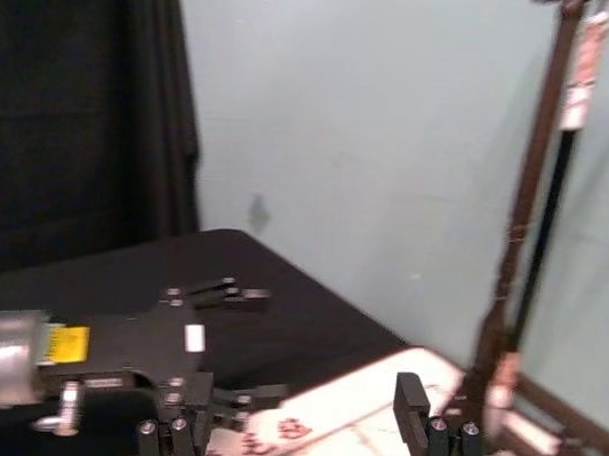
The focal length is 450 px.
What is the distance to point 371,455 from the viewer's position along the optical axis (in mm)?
353

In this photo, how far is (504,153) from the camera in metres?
0.38

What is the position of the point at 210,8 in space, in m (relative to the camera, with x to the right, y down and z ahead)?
(-0.156, -0.365, 0.752)

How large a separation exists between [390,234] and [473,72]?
184mm

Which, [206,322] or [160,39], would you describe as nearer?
[206,322]

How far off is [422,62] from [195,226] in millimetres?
647

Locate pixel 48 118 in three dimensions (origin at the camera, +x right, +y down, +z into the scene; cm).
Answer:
(-43.3, -18.6, 74.5)

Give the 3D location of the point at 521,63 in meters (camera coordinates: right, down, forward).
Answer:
(0.166, -0.126, 0.356)

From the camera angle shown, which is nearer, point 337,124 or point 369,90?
point 369,90

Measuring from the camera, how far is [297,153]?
618mm

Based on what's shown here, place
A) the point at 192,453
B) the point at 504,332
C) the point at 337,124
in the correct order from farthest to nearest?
the point at 337,124 → the point at 504,332 → the point at 192,453

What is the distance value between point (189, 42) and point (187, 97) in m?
0.10

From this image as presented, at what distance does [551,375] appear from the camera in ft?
1.23

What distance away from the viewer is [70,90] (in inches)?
29.90

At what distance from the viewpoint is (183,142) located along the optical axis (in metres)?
0.89

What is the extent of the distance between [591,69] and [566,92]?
31 mm

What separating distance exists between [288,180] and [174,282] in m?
0.22

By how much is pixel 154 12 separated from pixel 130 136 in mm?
227

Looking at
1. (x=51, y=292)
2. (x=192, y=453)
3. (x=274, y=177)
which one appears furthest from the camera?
(x=274, y=177)

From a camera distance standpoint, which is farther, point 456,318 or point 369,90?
point 369,90

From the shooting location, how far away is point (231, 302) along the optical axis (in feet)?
1.03

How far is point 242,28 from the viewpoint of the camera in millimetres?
680

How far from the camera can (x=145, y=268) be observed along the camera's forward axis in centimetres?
64.5
